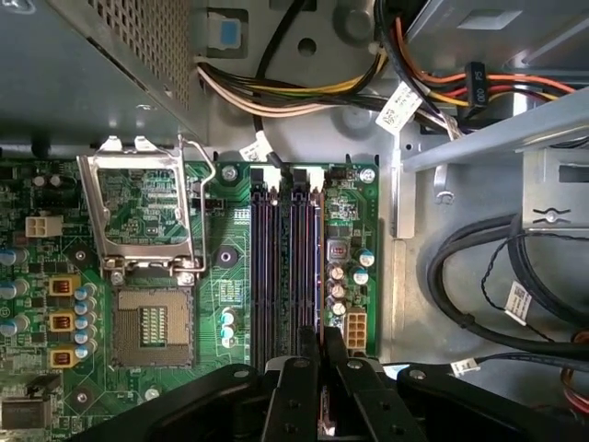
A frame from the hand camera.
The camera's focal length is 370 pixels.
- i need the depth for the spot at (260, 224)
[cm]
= 18.5
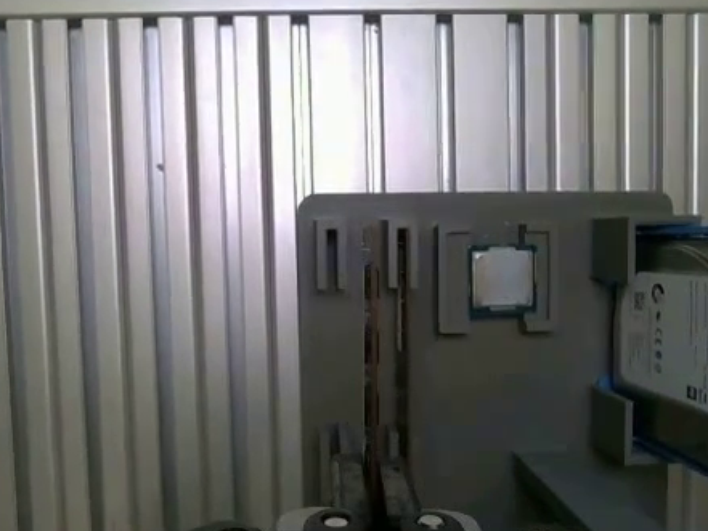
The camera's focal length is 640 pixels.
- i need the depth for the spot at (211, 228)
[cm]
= 34.0
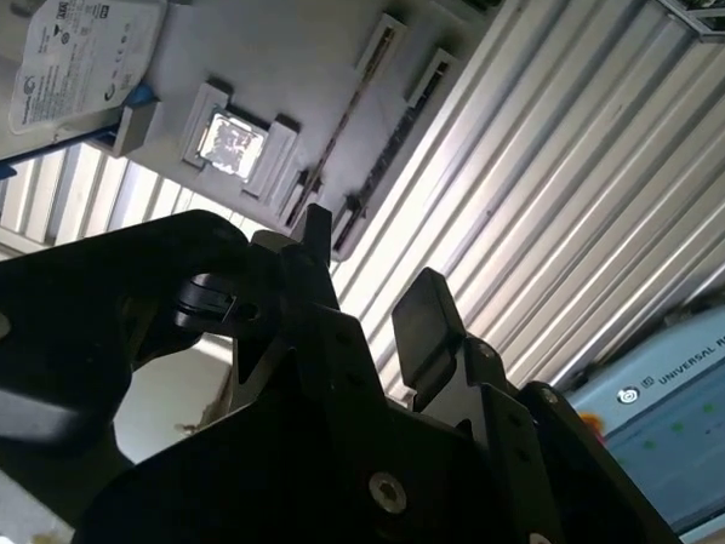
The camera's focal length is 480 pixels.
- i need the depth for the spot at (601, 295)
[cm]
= 38.0
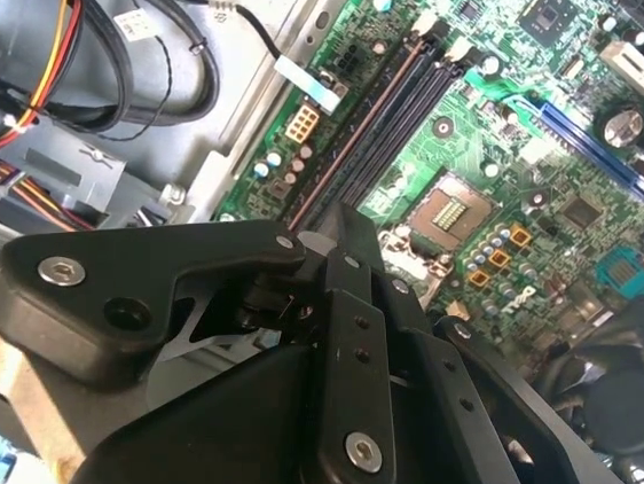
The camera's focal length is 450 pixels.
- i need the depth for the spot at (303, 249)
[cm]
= 11.5
